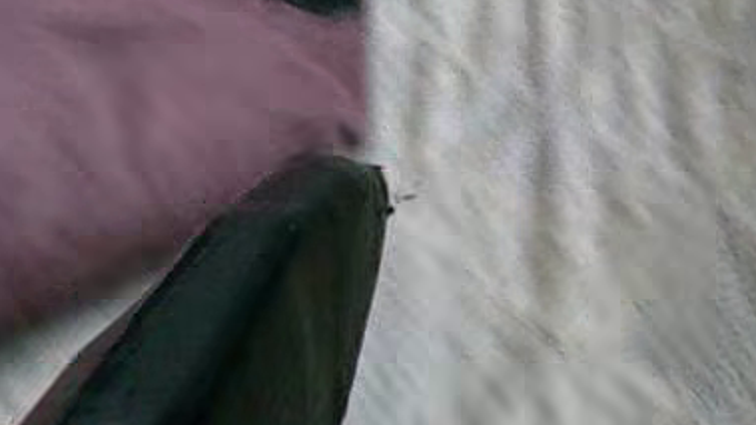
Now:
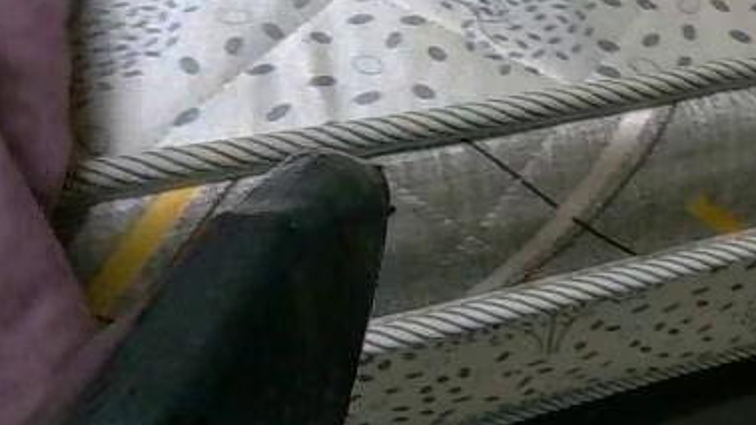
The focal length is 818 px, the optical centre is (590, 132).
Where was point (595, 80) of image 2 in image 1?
out of view
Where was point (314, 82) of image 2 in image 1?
out of view
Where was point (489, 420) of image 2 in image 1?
out of view
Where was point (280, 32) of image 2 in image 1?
[513, 410]
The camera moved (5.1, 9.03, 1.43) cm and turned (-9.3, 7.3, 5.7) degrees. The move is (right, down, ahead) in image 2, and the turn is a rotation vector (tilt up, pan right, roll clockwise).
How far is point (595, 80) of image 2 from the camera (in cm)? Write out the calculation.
In image 1: out of view, so can't triangulate
Depth by eye ≈ 29.2 cm
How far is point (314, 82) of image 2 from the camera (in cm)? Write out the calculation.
In image 1: out of view, so can't triangulate
Depth by eye ≈ 27.3 cm
